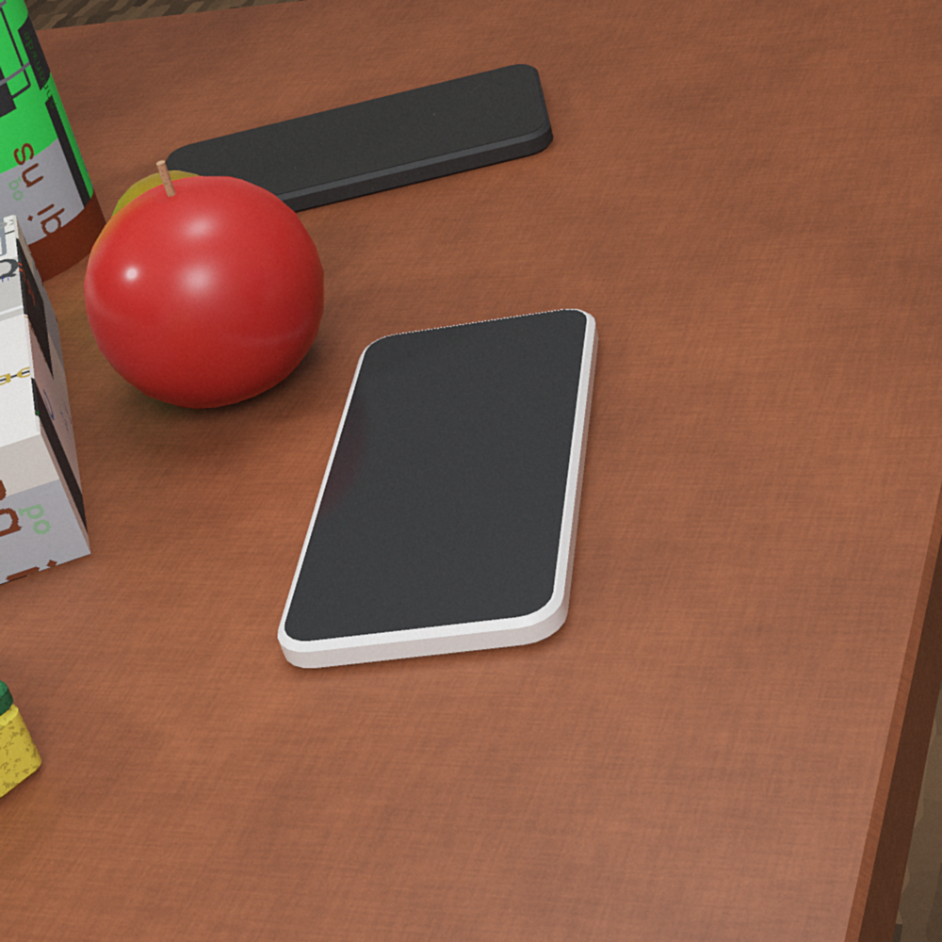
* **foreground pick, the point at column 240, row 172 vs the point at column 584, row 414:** point at column 584, row 414
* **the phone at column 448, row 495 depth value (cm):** 50.9
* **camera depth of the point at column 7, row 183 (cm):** 67.5
